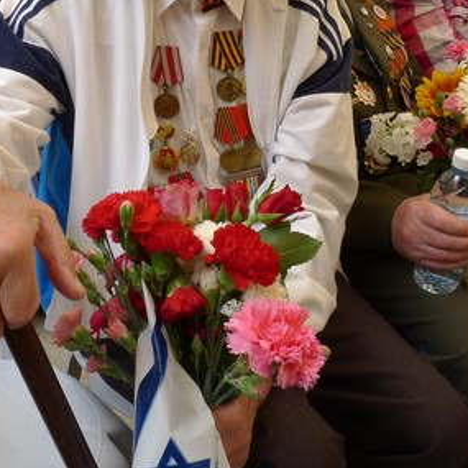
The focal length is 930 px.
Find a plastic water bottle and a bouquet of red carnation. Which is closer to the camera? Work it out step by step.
Plastic water bottle: pixel (460, 204), depth ≈ 140.1 cm
Bouquet of red carnation: pixel (199, 286), depth ≈ 90.3 cm
Compare the depths: 90.3 < 140.1
Closer: bouquet of red carnation
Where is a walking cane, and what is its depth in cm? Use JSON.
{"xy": [53, 422], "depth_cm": 87.1}
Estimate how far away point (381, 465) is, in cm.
130.8
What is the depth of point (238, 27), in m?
1.32
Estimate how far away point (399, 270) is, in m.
1.49
